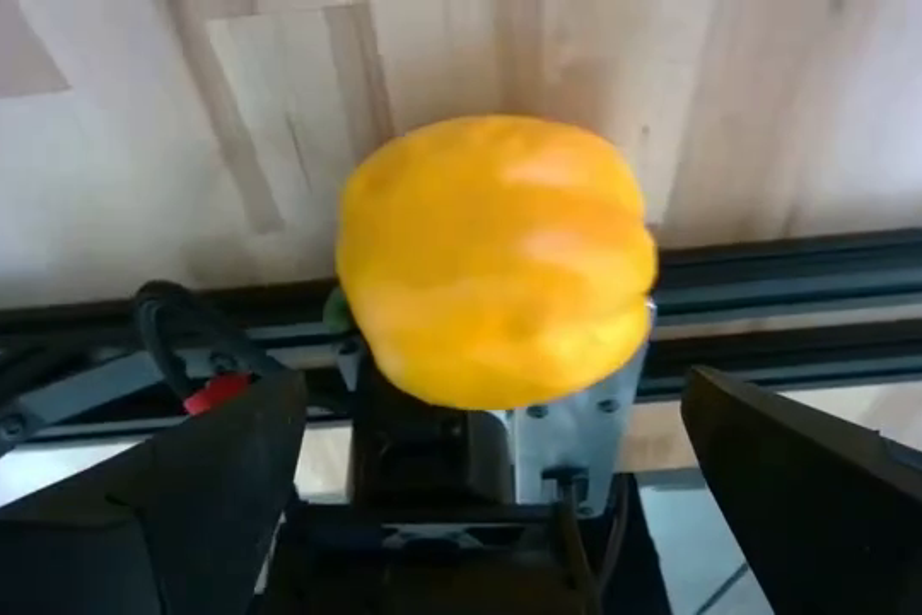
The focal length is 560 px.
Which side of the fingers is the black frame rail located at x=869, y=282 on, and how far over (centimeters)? right by 14.3 centimeters
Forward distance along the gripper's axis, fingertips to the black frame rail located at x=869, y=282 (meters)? about 0.098 meters
